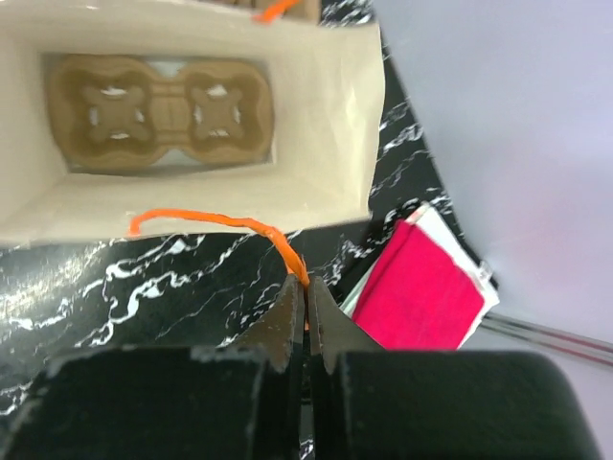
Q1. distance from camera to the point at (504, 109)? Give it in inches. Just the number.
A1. 20.4

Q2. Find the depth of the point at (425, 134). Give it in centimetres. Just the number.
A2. 65.4

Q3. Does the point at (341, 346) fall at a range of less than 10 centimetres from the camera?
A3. yes

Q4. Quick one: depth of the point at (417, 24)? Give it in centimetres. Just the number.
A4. 54.9

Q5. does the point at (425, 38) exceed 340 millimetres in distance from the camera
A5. yes

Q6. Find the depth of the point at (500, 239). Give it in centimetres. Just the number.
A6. 65.1

